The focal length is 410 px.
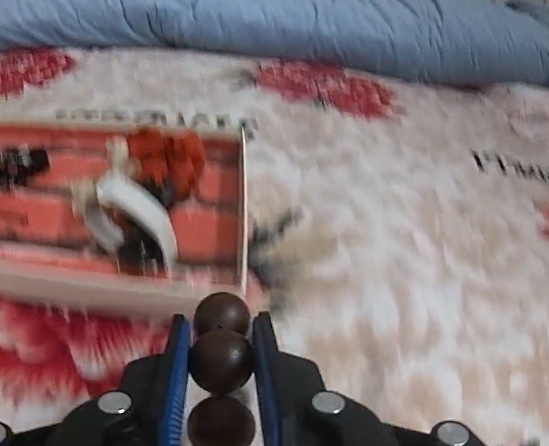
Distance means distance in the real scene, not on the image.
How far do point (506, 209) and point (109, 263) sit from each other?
0.44 m

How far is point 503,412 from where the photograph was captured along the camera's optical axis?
233 mm

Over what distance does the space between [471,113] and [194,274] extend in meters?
0.67

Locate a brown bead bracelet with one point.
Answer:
(221, 397)

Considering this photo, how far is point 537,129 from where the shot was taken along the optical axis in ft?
2.34

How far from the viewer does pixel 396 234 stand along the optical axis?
1.224 feet

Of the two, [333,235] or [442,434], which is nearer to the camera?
[442,434]

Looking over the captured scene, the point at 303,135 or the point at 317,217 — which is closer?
the point at 317,217

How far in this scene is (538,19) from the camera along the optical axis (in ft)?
2.58

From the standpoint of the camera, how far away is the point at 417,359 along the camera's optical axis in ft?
0.87

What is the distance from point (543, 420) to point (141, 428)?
11.47 inches

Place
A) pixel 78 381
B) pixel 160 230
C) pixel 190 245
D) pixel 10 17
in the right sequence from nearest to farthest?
pixel 78 381 < pixel 160 230 < pixel 190 245 < pixel 10 17

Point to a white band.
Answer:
[144,206]

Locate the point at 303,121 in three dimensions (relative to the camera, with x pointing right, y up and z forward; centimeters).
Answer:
(4.0, 13.5, 54.2)

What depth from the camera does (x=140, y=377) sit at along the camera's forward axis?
3.47 inches

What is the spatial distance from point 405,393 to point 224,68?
0.63 metres

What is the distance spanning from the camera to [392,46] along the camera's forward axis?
76.3 centimetres

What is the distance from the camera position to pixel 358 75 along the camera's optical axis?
2.561 ft

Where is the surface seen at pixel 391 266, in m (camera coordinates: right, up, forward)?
(0.099, -0.036, 0.339)
